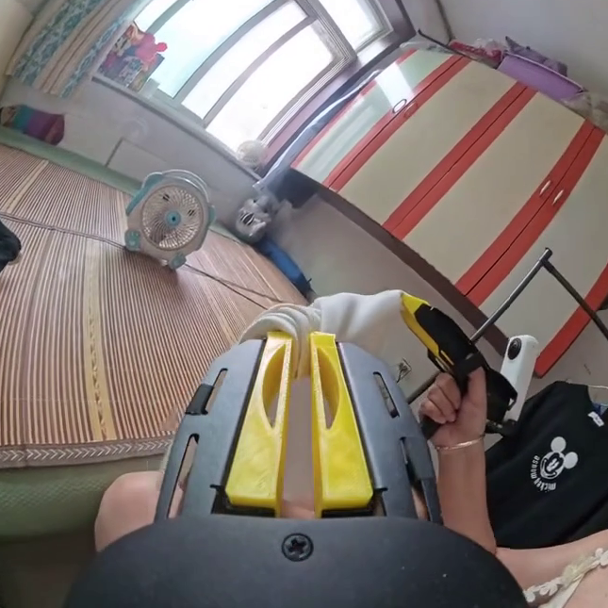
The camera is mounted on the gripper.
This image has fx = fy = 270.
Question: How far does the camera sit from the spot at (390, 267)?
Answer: 178.8cm

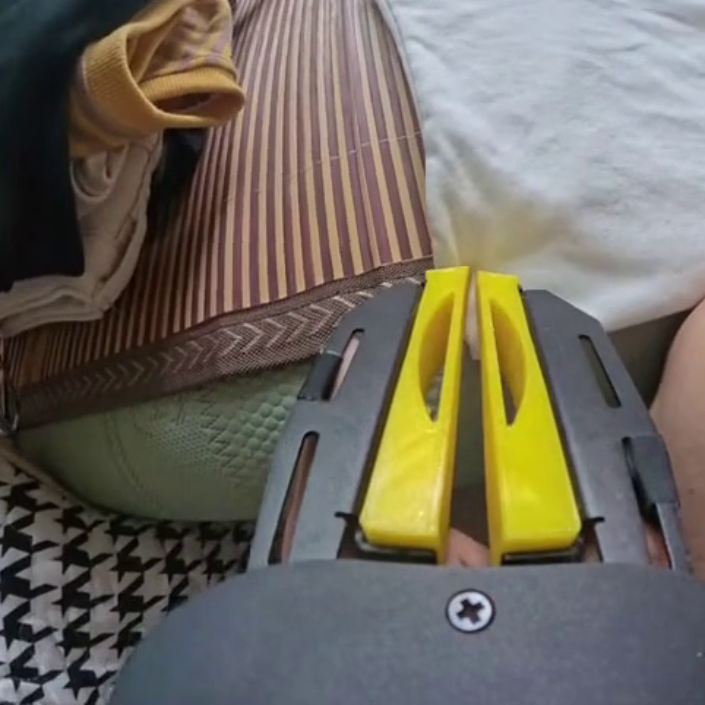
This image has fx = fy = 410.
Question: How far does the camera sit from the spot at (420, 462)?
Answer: 7.6cm

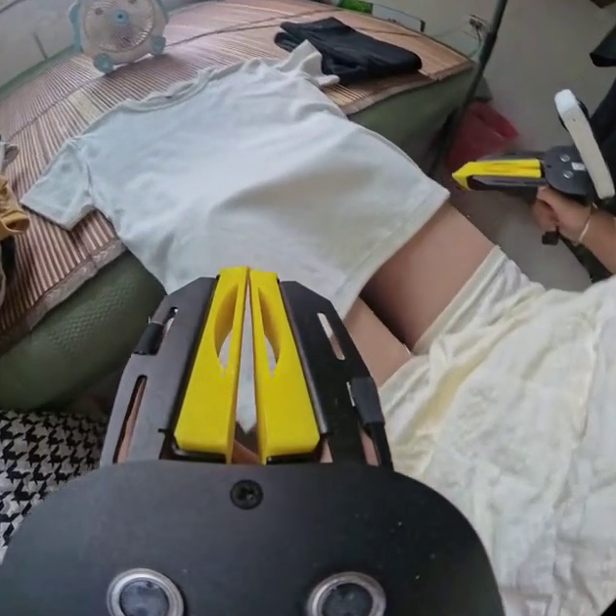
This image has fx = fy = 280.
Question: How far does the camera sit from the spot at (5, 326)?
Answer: 24.2cm

